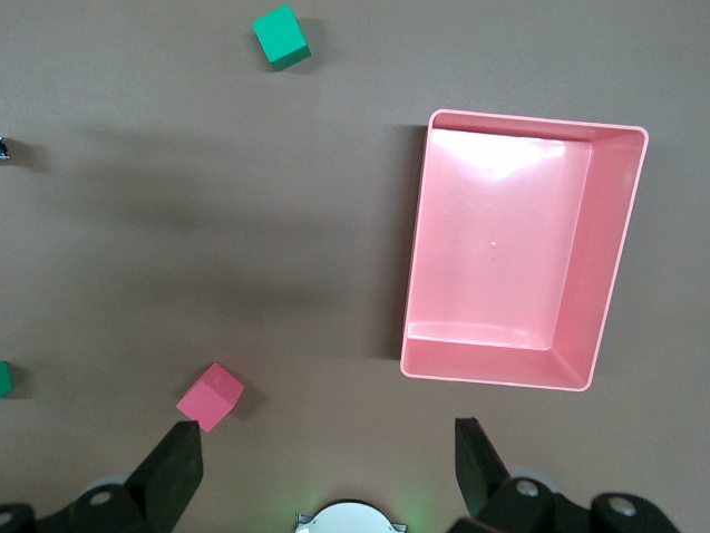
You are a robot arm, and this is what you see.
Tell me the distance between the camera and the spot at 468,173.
~57.8 cm
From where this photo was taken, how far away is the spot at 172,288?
~63.6 cm
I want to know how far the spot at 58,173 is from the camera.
~60.1 cm
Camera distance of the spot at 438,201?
~58.9 cm
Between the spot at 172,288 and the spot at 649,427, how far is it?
~75.6 cm
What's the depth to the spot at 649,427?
~65.6 cm
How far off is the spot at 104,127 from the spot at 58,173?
~9.6 cm
